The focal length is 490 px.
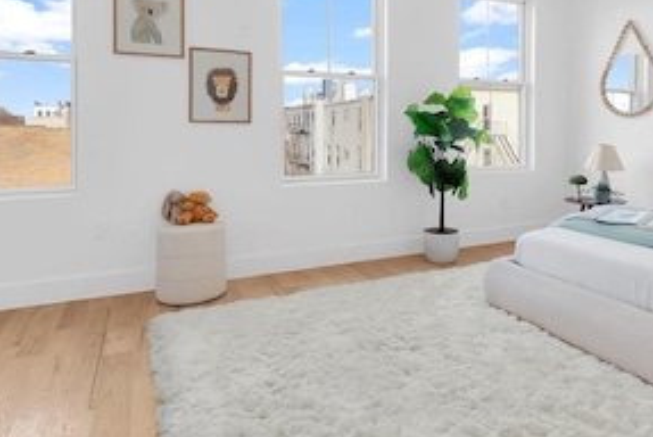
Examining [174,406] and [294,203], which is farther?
[294,203]

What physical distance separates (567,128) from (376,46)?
89.7 inches

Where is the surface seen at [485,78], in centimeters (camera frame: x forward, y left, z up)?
(449, -157, 138)

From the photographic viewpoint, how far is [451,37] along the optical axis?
13.6 feet

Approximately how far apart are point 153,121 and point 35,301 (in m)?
1.29

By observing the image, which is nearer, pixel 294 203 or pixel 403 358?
pixel 403 358

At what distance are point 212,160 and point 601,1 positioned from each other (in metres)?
3.89

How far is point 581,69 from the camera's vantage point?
4.56 meters

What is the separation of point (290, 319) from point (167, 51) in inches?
77.2

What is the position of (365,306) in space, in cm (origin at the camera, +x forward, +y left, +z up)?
(302, -25, -47)

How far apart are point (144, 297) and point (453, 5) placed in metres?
3.39

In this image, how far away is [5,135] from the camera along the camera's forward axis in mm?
3196

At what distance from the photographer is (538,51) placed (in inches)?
179

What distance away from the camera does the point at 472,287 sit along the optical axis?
3281 millimetres

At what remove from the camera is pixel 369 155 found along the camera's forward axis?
4.21 meters

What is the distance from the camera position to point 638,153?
4196 millimetres

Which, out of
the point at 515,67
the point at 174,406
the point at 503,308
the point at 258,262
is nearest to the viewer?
the point at 174,406

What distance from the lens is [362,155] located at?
4214 millimetres

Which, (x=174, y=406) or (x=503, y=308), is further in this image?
(x=503, y=308)

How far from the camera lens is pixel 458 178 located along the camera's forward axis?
3929mm

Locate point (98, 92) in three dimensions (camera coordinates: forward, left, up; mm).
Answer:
(3223, 1458, 859)

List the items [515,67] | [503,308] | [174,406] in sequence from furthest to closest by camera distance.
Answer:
[515,67]
[503,308]
[174,406]

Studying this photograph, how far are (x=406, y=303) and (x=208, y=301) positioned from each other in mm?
1244
